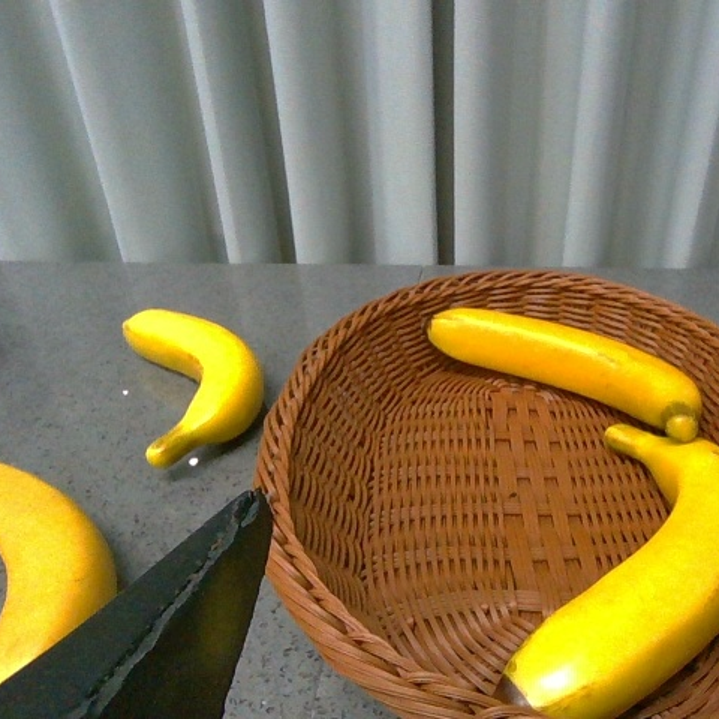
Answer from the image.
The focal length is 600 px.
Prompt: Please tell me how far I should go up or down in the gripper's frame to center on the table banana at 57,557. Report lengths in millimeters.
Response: down 123 mm

